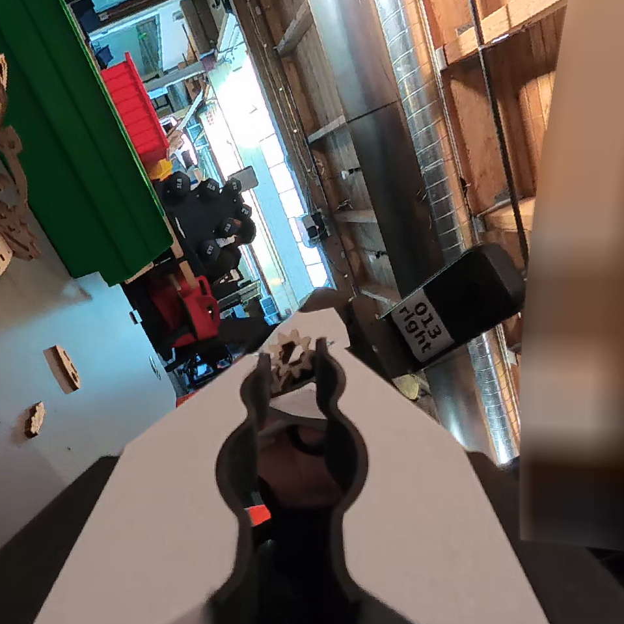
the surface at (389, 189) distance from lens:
4.69 m
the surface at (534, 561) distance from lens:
0.07 m
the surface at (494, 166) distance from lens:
4.59 m
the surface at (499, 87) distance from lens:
4.36 m
